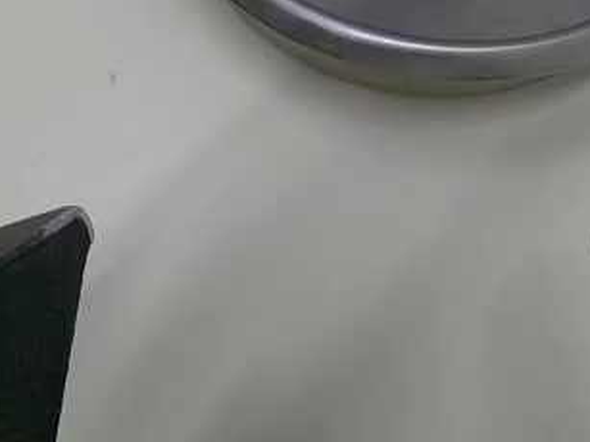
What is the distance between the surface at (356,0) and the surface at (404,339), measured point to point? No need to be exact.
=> 3 in
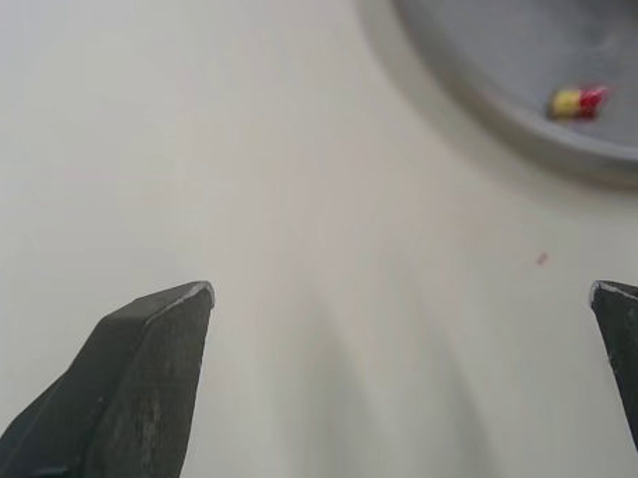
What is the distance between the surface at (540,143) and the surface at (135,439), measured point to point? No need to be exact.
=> 6 in
